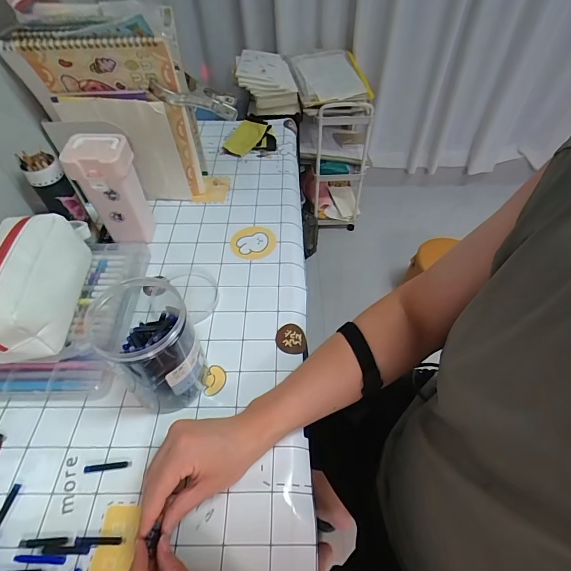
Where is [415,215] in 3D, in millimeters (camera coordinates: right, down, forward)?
(726, -388, 2023)

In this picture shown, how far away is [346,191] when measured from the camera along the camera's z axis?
5.772 feet

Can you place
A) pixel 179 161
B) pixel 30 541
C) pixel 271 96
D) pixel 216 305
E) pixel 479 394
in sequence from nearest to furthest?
pixel 479 394
pixel 30 541
pixel 216 305
pixel 179 161
pixel 271 96

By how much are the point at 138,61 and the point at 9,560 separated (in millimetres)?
624

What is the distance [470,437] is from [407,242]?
1.809m

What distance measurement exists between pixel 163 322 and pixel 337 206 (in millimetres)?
1400

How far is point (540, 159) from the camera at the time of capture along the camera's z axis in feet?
6.686

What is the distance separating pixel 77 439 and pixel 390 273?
1743 millimetres

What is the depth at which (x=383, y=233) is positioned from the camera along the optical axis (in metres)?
1.967

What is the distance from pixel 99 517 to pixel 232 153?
70.3cm

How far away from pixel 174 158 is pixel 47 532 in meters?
0.559

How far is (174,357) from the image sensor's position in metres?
0.424

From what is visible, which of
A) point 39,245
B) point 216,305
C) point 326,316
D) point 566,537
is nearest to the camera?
point 566,537

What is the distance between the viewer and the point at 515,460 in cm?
23.8

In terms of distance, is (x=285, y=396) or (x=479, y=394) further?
(x=285, y=396)

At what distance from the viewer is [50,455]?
43.8 centimetres

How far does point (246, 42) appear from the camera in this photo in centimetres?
190.2

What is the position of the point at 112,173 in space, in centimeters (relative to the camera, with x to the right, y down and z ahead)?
(-24.8, -16.0, 52.9)

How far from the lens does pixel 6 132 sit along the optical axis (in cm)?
51.8

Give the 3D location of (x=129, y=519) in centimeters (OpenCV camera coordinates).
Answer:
(-16.8, 25.3, 39.3)

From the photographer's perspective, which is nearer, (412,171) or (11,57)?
(11,57)

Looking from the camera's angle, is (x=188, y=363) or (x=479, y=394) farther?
(x=188, y=363)

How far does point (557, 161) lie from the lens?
0.261 metres
